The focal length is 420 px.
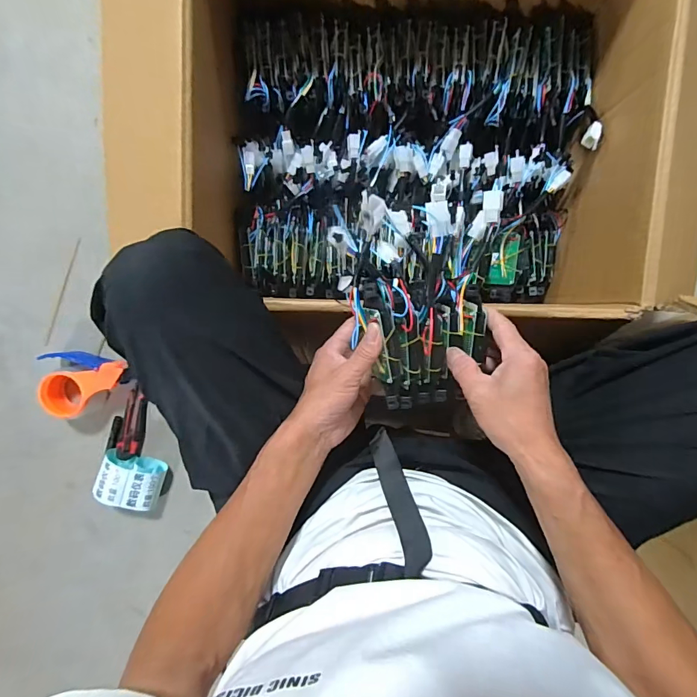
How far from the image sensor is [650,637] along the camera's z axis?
314 millimetres

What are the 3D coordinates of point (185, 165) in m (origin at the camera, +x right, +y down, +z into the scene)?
(-0.180, -0.201, 0.474)

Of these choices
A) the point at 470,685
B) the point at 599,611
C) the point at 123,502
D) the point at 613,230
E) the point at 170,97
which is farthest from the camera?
the point at 123,502

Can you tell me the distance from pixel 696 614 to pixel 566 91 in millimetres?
764

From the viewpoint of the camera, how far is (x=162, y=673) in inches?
13.29

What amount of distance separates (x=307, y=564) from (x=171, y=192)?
42.1cm

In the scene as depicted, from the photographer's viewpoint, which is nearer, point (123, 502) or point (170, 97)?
point (170, 97)

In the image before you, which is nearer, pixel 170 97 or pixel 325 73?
pixel 170 97

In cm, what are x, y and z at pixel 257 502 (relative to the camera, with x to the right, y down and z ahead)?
(-8.7, 14.8, 40.1)

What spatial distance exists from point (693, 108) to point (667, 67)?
0.458 ft

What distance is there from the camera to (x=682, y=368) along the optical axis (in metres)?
0.335

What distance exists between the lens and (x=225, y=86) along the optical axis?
0.561m

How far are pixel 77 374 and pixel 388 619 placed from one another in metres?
0.728

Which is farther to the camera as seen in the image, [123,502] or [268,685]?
[123,502]

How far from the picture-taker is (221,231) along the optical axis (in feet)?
1.861

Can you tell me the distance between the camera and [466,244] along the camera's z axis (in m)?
0.493

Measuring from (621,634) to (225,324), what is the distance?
412 millimetres

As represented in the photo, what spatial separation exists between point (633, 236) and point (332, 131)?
17.19 inches

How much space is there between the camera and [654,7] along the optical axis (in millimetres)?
478

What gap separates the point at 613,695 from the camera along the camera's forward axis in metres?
0.246

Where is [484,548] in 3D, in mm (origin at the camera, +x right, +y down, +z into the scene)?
(123, 181, 374)

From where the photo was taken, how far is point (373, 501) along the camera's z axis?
1.368ft

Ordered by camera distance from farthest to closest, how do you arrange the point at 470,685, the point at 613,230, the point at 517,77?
the point at 517,77, the point at 613,230, the point at 470,685
